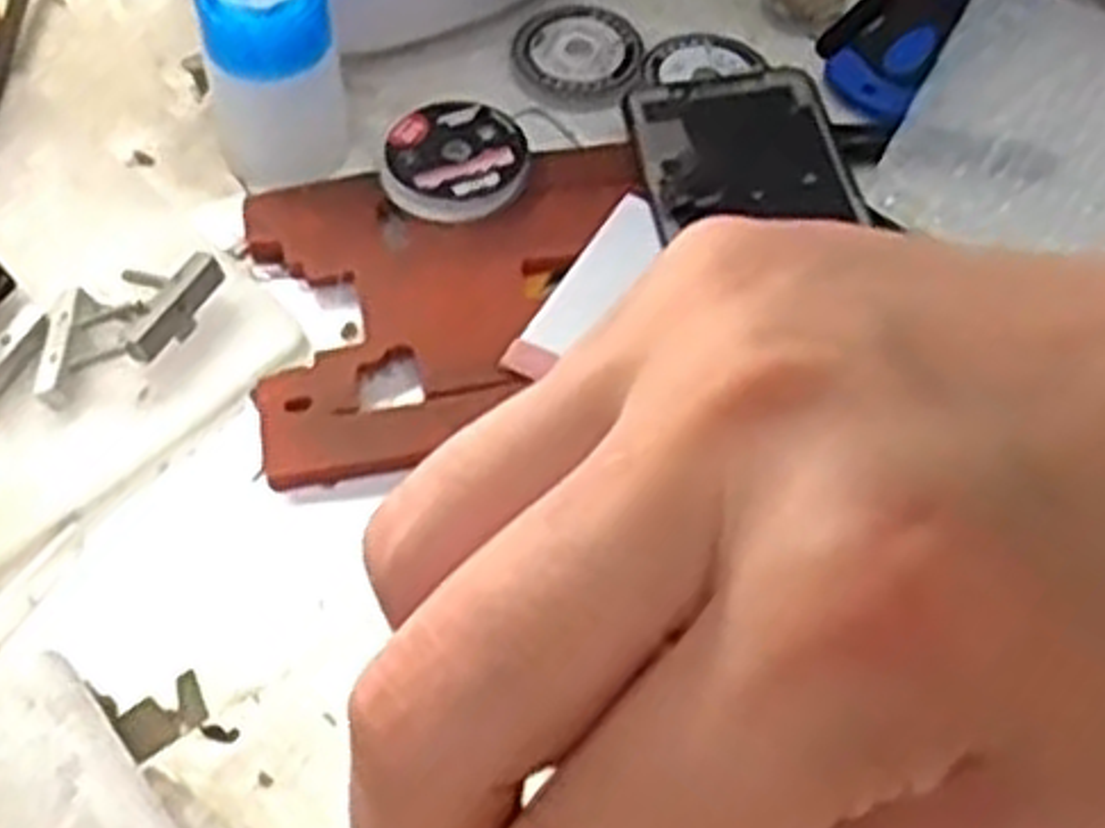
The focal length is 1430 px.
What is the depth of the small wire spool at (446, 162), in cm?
47.7
